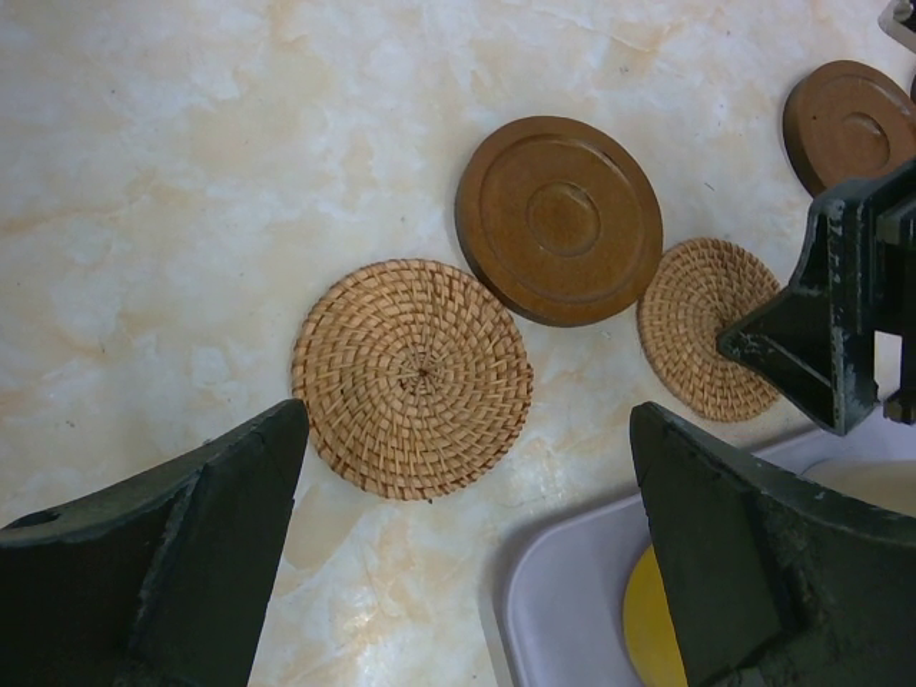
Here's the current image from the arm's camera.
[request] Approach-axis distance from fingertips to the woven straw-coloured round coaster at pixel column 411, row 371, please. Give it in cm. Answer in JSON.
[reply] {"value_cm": 6.9}
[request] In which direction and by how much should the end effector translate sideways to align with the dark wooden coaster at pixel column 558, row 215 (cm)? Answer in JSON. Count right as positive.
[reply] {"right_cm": 4.4}
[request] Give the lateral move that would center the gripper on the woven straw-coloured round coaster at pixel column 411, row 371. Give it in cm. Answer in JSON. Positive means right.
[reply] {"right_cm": -2.5}
